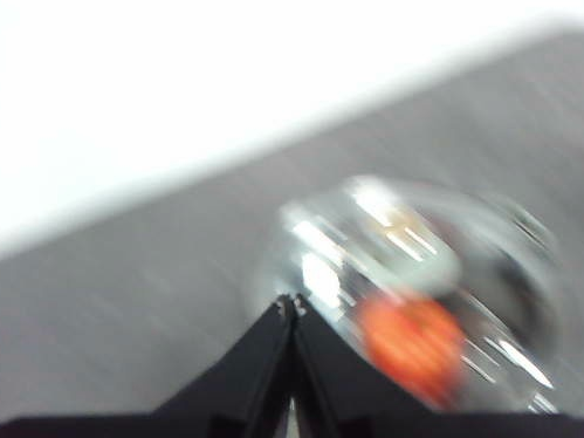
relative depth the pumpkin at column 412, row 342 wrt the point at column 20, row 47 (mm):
-235
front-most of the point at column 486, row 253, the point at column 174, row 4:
point at column 486, row 253
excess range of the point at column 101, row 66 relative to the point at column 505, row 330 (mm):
246
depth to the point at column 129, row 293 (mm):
676
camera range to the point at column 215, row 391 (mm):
85
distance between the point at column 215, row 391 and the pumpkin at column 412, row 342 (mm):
366
